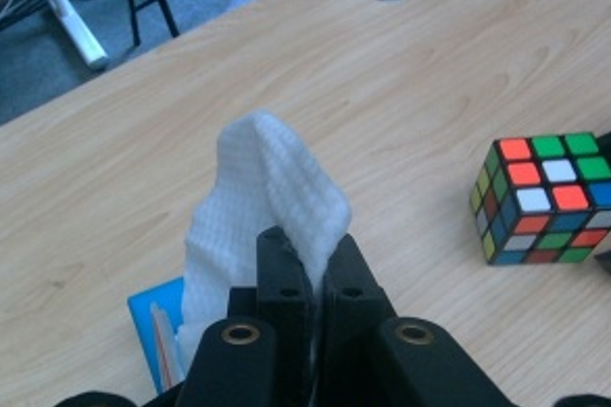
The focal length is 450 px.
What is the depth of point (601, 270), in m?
0.273
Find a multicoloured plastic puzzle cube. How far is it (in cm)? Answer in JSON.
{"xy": [549, 199], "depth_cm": 24.0}
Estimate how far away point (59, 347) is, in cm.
29.6
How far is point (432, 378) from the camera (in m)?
0.061
